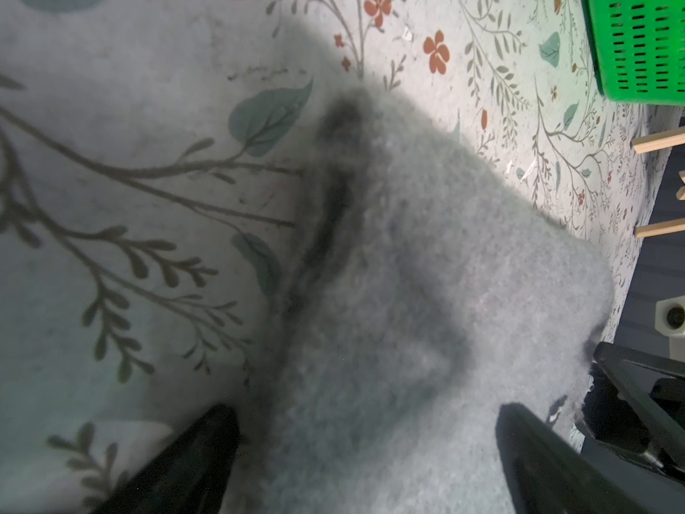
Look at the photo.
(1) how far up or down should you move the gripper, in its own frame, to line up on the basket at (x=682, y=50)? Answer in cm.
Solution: 11.4 centimeters up
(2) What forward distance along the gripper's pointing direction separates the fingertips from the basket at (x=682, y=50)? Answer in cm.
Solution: approximately 16.6 centimeters
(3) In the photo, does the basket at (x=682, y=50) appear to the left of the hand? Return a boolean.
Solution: false
